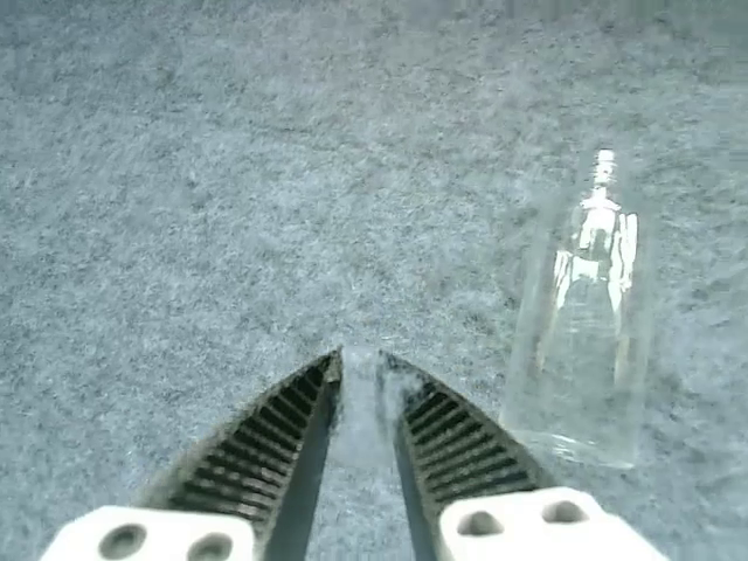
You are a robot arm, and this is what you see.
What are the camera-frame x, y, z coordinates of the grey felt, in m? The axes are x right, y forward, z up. (-0.060, 0.250, 0.044)
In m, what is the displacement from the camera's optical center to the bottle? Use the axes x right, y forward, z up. (0.077, 0.199, -0.025)
